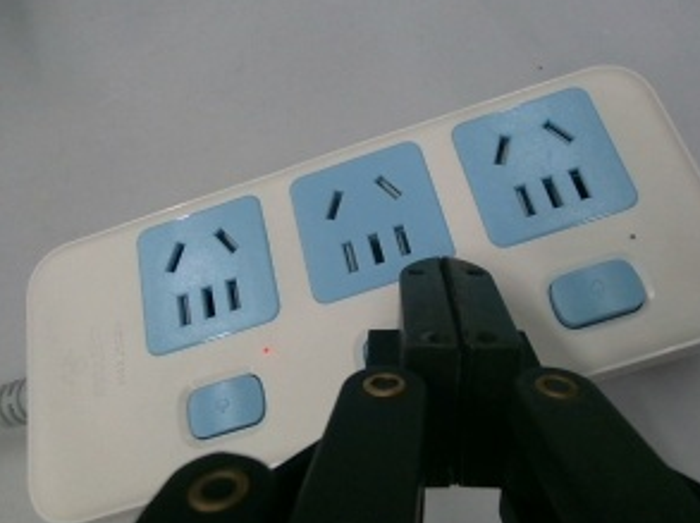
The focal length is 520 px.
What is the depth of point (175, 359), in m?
0.121
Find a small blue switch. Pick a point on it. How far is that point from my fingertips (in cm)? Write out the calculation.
Where the fingertips would meet: pixel (427, 292), depth ≈ 11.2 cm
Small blue switch: pixel (596, 292), depth ≈ 10.8 cm
Ahead = object depth − fingertip depth = 10.8 − 11.2 = -0.4 cm
Right of the fingertips ≈ 3.5 cm
Down from the fingertips ≈ 0.0 cm
Total distance = √(ahead² + right² + down²) = √((-0.4)² + 3.5² + 0.0²) = 3.5 cm
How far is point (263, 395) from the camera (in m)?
0.114
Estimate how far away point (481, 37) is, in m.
0.172
